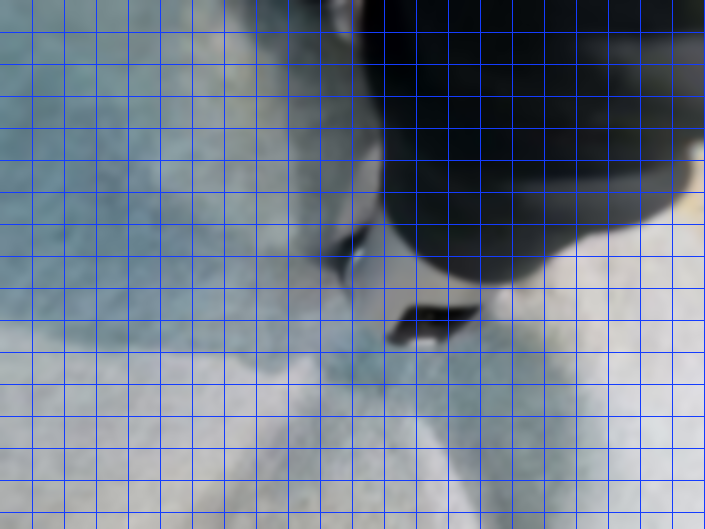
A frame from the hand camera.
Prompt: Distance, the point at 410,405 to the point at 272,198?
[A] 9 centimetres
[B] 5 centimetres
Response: [B] 5 centimetres

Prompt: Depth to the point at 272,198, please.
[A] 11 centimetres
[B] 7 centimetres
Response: [A] 11 centimetres

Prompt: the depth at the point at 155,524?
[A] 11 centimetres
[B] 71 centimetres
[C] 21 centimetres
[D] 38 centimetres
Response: [A] 11 centimetres

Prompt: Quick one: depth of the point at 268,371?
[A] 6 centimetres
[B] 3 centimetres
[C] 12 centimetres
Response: [C] 12 centimetres

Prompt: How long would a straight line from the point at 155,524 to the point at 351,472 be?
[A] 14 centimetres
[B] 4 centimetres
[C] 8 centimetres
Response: [B] 4 centimetres

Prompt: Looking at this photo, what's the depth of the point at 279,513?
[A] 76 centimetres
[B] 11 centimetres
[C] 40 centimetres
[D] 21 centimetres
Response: [B] 11 centimetres

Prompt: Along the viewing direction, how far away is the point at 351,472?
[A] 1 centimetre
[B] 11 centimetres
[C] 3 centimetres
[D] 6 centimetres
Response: [B] 11 centimetres

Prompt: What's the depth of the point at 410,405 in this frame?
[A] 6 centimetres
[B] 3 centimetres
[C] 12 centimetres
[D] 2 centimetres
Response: [C] 12 centimetres

